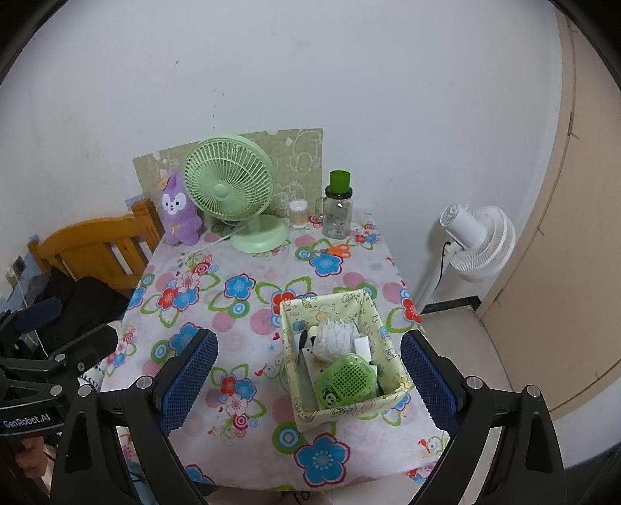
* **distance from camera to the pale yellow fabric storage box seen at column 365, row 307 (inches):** 15.7
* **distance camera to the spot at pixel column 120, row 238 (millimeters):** 687
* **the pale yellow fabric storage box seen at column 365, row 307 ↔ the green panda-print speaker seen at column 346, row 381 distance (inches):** 5.1
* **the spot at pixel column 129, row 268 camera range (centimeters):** 82.6
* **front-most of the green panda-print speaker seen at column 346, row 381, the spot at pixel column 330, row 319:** green panda-print speaker seen at column 346, row 381
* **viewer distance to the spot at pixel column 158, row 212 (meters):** 0.697
